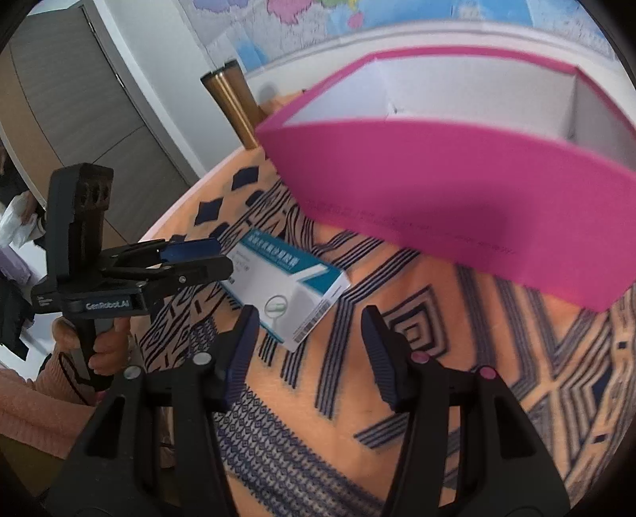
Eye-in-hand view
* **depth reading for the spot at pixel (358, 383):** 12.8 cm
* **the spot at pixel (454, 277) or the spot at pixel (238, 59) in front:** The spot at pixel (454, 277)
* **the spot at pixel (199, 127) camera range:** 94.7 cm
